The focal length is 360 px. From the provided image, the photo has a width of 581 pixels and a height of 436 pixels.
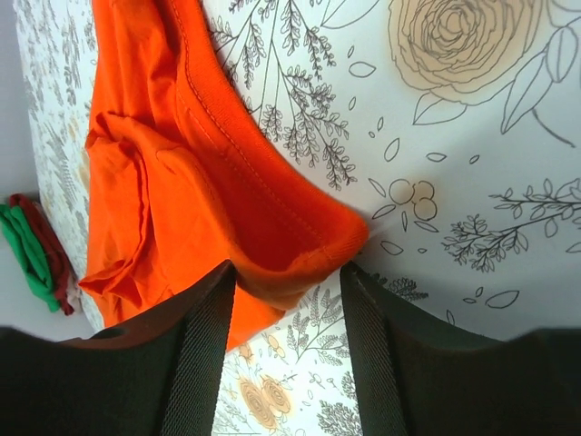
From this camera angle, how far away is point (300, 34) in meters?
0.126

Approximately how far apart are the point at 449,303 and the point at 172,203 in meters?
0.166

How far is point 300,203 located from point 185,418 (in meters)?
0.092

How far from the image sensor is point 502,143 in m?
0.093

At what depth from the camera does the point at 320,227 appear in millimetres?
148

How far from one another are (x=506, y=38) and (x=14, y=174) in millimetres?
822

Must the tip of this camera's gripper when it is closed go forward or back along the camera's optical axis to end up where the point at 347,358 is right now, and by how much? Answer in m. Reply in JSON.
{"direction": "forward", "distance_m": 0.025}

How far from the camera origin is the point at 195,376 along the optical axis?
9.2 cm

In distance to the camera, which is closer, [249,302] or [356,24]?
[356,24]

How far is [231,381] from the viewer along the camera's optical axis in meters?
0.302

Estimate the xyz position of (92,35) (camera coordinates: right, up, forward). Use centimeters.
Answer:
(-14.4, 13.5, 25.6)

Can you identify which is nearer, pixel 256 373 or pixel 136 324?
pixel 136 324

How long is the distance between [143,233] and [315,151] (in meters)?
0.177

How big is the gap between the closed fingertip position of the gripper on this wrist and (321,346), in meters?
0.061

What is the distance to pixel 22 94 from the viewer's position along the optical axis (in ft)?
1.680

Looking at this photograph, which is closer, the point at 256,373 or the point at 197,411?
the point at 197,411

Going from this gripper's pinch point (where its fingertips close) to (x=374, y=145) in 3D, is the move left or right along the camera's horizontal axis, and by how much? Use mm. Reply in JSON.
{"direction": "right", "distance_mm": 30}

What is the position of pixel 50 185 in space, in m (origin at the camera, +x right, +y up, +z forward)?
(-0.405, 0.061, 0.595)

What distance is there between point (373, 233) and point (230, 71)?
97 millimetres

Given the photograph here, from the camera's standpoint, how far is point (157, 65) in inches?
6.75

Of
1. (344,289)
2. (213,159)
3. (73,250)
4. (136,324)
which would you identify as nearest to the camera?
(136,324)

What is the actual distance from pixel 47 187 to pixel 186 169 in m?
0.583

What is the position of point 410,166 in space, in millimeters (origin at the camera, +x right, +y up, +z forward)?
(38, 18, 114)

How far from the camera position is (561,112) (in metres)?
0.082

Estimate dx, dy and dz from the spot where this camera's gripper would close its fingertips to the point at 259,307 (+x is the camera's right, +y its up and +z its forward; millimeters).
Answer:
(-16, -27, 46)

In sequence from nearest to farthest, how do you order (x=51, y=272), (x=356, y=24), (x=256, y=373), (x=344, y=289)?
1. (x=356, y=24)
2. (x=344, y=289)
3. (x=256, y=373)
4. (x=51, y=272)

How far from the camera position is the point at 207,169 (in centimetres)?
17.6
